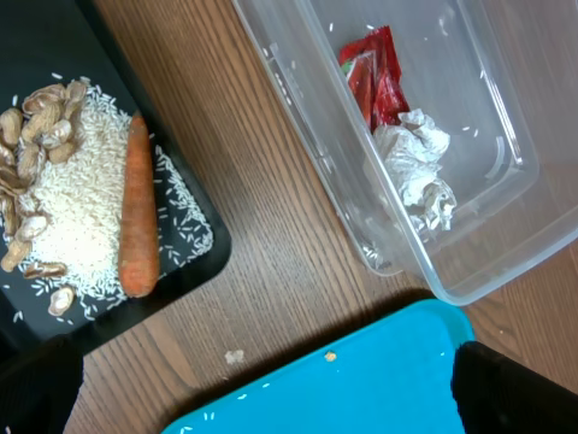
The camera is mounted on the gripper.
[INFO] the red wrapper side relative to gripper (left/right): right
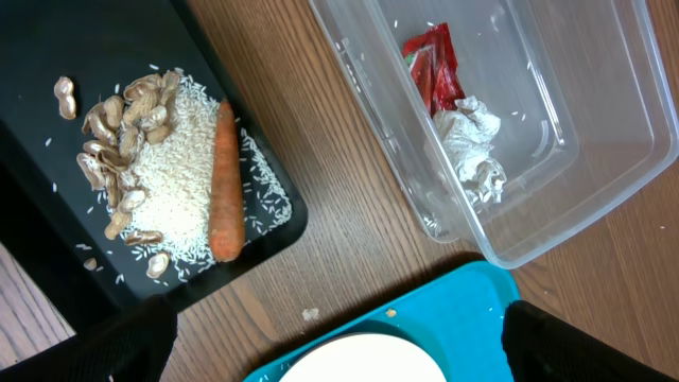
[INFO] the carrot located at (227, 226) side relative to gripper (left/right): left
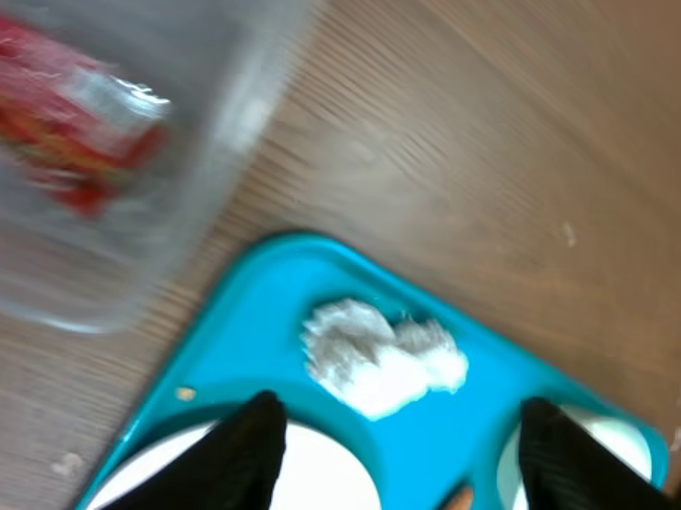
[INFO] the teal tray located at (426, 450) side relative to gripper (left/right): right
